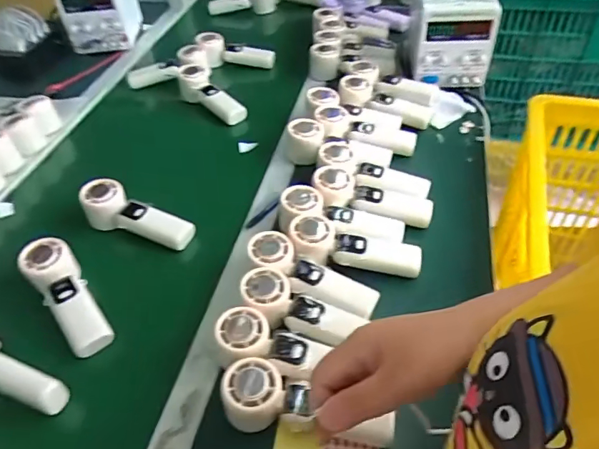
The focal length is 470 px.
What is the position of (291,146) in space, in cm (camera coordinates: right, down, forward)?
(-1.3, -12.0, 73.3)

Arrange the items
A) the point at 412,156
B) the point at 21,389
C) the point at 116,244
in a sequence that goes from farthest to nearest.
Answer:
the point at 412,156 > the point at 116,244 > the point at 21,389

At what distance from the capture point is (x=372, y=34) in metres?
1.02

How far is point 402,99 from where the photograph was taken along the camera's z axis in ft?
2.71

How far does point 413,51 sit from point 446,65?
0.21 metres

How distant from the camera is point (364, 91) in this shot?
0.82 m

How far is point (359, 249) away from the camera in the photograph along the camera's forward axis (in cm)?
58.8

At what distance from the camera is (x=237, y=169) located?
1.26m

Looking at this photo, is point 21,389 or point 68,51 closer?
point 21,389

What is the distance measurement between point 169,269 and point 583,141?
67.2 cm

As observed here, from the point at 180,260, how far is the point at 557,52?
3.375 feet

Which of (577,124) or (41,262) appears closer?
(41,262)

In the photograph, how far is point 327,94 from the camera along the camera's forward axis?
804mm

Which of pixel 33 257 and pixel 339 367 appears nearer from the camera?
pixel 339 367

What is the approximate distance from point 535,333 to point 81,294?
20.20 inches

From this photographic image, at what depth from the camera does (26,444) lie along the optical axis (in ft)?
2.37

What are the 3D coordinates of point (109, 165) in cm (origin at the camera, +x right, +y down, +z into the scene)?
(-47.4, -14.7, 118.0)

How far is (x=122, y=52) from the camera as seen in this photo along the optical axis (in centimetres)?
107.5

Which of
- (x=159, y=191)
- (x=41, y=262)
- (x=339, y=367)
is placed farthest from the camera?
(x=159, y=191)

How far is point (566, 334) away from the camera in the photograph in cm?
20.8

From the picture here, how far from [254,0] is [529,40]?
678 mm

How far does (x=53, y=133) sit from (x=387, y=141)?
58.6cm

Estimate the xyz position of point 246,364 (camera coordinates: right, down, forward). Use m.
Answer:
(-0.052, 0.138, 0.465)
